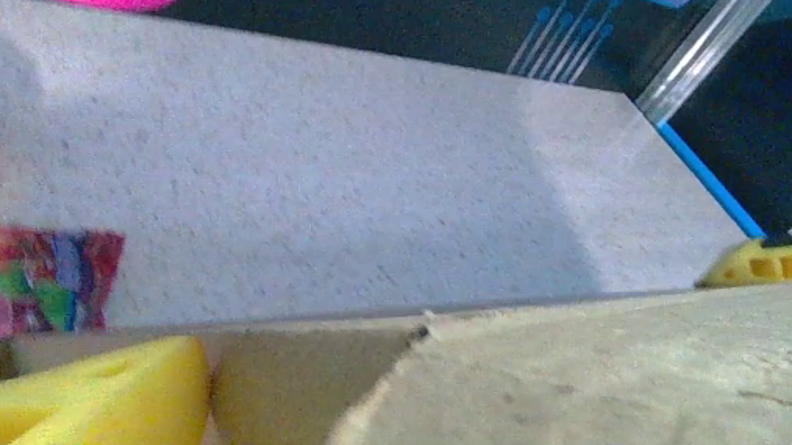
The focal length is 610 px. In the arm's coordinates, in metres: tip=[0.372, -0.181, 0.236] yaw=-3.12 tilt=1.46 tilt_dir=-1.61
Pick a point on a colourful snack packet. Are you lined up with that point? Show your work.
Colourful snack packet: pixel (38, 272)
Spot straight below the gripper: below the picture
Offset right in the picture ≈ -0.114 m
Offset up in the picture ≈ 0.120 m
Picture right, in the arm's axes = (cos(yaw), sin(yaw)) = (cos(-3.12), sin(-3.12)) = (-1.000, -0.022)
Picture up, in the arm's axes = (-sin(yaw), cos(yaw)) = (0.022, -1.000)
Move = offset right · picture right + offset up · picture up = -0.114 · (-1.000, -0.022) + 0.120 · (0.022, -1.000) = (0.117, -0.117) m
Goal = tip + move = (0.372, -0.181) + (0.117, -0.117) = (0.489, -0.298) m
Distance to move = √(0.117² + (-0.117)²) = 0.165 m
Lined up (within 0.02 m)? 0.165 ≥ 0.02, so no
